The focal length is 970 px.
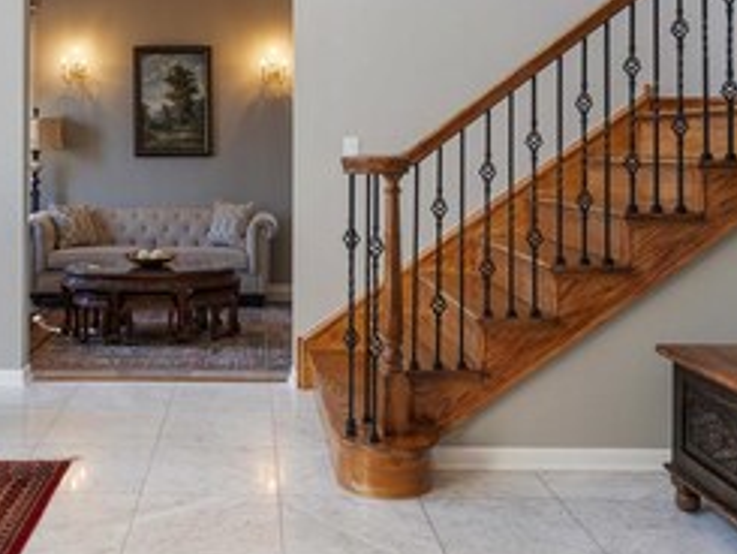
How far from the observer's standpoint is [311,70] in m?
4.80

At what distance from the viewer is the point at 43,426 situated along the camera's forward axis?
4253 mm

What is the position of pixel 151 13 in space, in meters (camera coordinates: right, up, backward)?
(-2.07, 2.51, -8.88)

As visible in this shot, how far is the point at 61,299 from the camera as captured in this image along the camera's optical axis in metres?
6.99

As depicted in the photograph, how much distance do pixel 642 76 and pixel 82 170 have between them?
567cm

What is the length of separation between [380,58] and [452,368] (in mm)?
1817

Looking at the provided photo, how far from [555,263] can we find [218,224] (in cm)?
510

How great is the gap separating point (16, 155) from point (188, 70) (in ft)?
14.4

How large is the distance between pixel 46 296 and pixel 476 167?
13.1 feet

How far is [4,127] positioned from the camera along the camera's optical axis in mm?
4722

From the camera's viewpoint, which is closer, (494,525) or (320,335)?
(494,525)

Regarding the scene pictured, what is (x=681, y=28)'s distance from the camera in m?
3.82

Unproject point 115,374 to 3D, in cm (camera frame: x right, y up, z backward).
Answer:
(-138, -52, -526)

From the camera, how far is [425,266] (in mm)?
4869

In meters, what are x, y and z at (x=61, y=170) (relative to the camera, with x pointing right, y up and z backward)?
(-2.92, 1.01, -8.92)

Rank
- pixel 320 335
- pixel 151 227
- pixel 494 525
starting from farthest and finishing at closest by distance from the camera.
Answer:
1. pixel 151 227
2. pixel 320 335
3. pixel 494 525

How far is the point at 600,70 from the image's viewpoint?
496cm

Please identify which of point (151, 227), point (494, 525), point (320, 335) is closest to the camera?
point (494, 525)

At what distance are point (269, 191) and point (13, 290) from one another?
14.7ft

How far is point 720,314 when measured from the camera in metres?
3.81

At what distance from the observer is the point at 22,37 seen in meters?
4.69

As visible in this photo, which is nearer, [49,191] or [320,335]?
[320,335]

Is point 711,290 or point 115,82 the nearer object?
point 711,290
